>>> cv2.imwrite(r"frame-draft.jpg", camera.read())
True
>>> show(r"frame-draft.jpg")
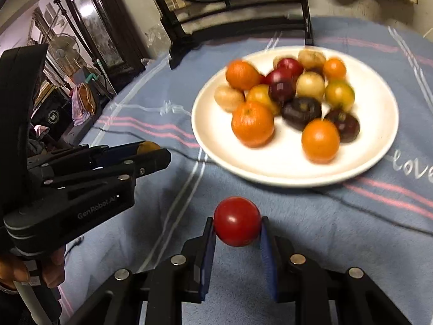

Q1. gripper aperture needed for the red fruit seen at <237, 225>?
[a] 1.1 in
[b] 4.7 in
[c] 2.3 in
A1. [a]

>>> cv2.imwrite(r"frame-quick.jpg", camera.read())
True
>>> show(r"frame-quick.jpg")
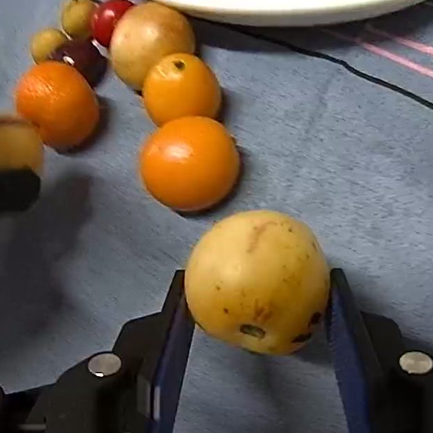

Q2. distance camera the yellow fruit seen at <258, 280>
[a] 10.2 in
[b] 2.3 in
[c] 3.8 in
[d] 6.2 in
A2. [c]

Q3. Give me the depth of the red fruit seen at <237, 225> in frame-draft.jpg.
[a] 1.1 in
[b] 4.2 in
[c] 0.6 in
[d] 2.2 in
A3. [b]

